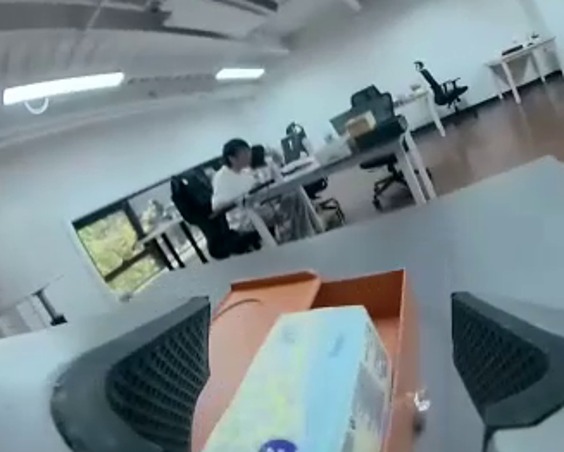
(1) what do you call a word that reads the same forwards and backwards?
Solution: a palindrome
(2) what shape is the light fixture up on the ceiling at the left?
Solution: a long, thin bar
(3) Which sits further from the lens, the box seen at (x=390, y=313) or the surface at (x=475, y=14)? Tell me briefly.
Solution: The surface at (x=475, y=14), I'd say.
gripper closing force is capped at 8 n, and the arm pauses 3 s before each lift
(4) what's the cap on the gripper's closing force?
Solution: the closing force is capped at 8 n.
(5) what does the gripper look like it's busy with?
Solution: it seems to be putting a pastel pack into an orange box or taking it out.
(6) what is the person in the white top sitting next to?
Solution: a desk
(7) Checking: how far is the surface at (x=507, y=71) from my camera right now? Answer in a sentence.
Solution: I'd say 2.25 m.
